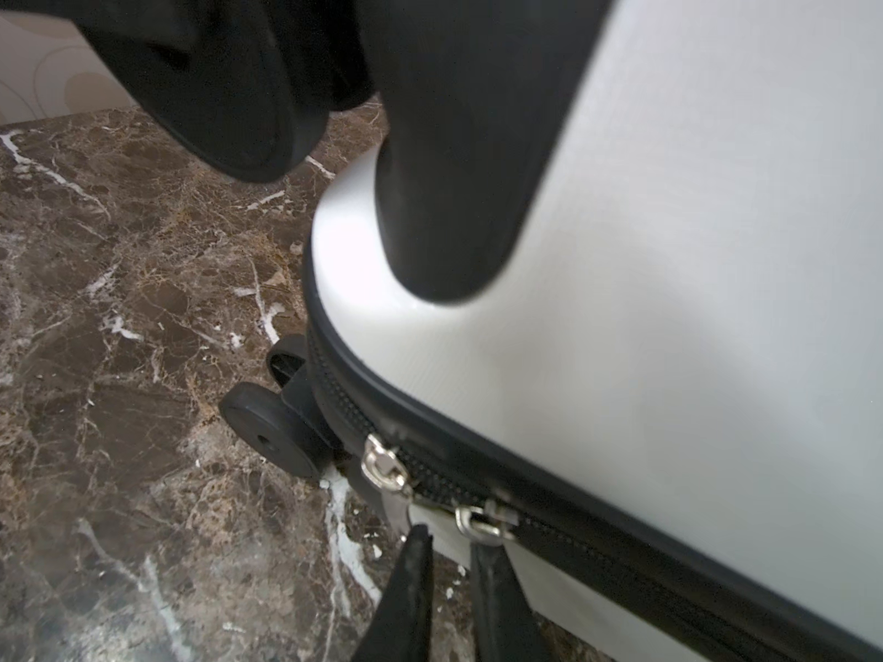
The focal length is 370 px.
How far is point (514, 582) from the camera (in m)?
0.072
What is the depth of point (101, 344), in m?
0.228
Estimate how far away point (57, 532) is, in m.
0.168
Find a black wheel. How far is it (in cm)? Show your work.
Position in the image: (255, 412)
Edge pixels: (231, 389), (319, 476)
Apparent size = sqrt((319 - 231)^2 + (476 - 389)^2) = 124 px
Physical size: about 5.6 cm
Distance from the camera = focal length * physical size / apparent size = 370 * 5.6 / 124 = 16.7 cm
